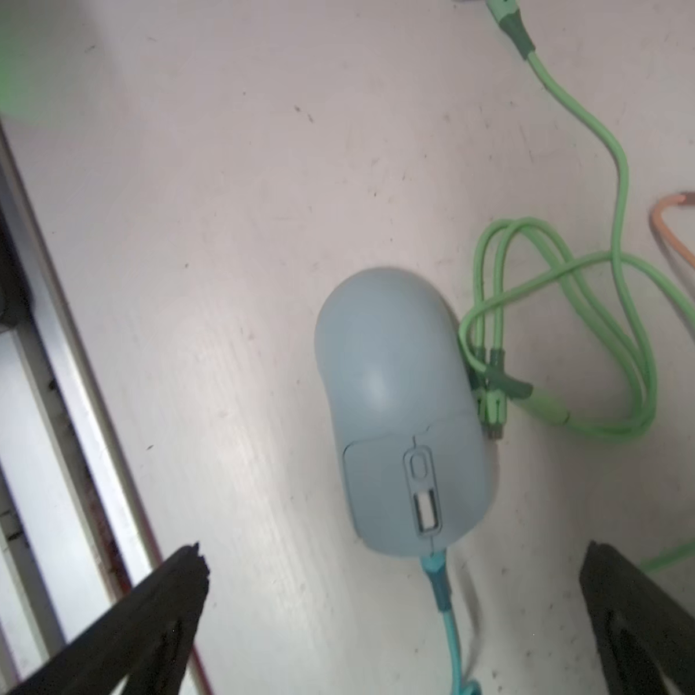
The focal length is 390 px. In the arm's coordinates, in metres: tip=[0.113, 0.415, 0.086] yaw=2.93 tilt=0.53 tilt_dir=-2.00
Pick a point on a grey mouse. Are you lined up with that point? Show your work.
Grey mouse: pixel (409, 438)
Going straight down, the gripper lands at: (383, 503)
Offset right in the picture ≈ 0.009 m
Offset up in the picture ≈ 0.021 m
Picture right, in the arm's axes = (cos(yaw), sin(yaw)) = (cos(2.93), sin(2.93)) = (-0.978, 0.210)
Picture up, in the arm's axes = (-sin(yaw), cos(yaw)) = (-0.210, -0.978)
Move = offset right · picture right + offset up · picture up = 0.009 · (-0.978, 0.210) + 0.021 · (-0.210, -0.978) = (-0.013, -0.019) m
New position = tip + move = (0.113, 0.415) + (-0.013, -0.019) = (0.100, 0.396) m
Length of the move = √((-0.013)² + (-0.019)²) = 0.023 m
Lined up (within 0.02 m)? 0.023 ≥ 0.02, so no
